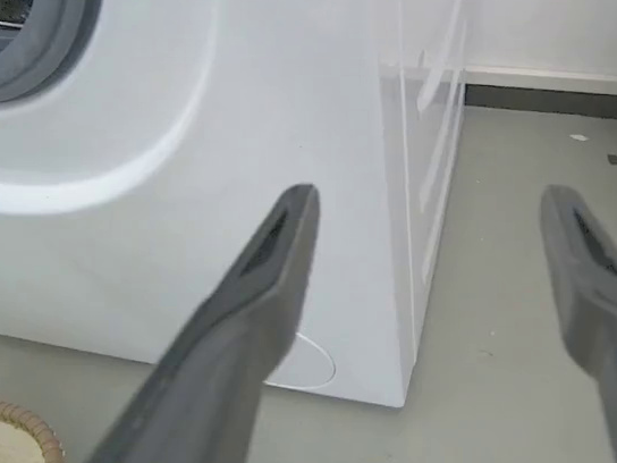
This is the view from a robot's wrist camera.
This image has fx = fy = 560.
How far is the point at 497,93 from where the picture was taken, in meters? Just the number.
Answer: 0.824
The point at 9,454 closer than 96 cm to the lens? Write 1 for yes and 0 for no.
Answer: 1
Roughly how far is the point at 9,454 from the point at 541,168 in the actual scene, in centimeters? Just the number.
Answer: 64.4
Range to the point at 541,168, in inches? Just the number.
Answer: 28.7
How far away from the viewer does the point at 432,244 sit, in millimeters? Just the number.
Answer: 571
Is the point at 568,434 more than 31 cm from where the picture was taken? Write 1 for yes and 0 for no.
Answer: 1
